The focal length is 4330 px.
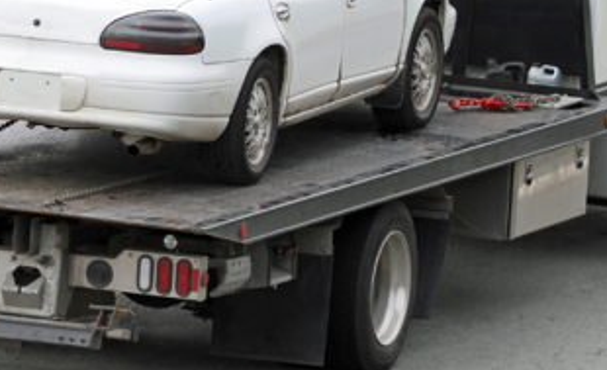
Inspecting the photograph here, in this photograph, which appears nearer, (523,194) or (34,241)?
(34,241)

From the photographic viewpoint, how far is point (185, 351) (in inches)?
834

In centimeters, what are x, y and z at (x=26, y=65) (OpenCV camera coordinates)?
(-119, -51, 1857)

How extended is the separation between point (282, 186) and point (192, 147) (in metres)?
0.47

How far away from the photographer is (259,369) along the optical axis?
2079cm

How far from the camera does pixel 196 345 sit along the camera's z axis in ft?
70.2

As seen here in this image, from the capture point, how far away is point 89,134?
69.2ft

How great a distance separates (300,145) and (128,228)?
10.0 ft

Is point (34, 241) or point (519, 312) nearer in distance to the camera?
point (34, 241)

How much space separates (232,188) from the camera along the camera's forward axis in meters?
19.2

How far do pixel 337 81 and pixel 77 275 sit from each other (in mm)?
2856

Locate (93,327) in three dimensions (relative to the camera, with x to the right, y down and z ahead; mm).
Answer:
(-870, 590, 17900)

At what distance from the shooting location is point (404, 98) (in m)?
21.9

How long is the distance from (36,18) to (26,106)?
38 cm

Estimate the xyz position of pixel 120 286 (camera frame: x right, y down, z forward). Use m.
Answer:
(-0.77, 0.43, 18.13)

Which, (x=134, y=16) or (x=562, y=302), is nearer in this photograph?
(x=134, y=16)

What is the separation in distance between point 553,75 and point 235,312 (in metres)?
4.62

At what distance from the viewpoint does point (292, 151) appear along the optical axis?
2089 cm

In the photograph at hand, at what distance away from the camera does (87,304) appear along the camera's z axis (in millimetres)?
18741

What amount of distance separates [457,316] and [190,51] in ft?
16.1

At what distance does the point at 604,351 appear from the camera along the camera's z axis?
2184 cm
